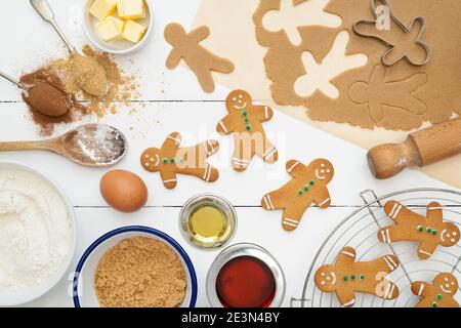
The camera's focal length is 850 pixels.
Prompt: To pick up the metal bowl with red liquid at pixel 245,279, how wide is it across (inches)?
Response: 4 in.

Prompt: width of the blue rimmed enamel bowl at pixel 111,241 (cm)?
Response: 14 cm.

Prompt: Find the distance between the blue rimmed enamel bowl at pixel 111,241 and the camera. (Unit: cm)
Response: 102 cm.

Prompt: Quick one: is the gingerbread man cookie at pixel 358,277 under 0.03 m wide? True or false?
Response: False.

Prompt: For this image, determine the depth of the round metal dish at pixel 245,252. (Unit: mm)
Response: 1032 mm.

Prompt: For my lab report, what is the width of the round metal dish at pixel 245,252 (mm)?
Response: 89 mm.

